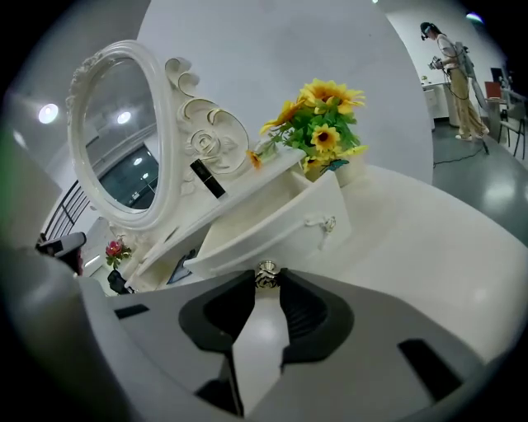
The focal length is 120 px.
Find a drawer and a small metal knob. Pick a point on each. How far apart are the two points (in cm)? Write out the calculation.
Drawer: pixel (272, 227), depth ≈ 8.4 cm
Small metal knob: pixel (266, 274), depth ≈ 8.3 cm
Gap across the image ≈ 3.5 cm
Depth gap = 8.4 - 8.3 = 0.1 cm
Total distance = √(gap across the image² + depth gap²) = √(3.5² + 0.1²) = 3.5 cm
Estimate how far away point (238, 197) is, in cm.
15.3
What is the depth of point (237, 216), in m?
0.166
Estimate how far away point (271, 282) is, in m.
0.082
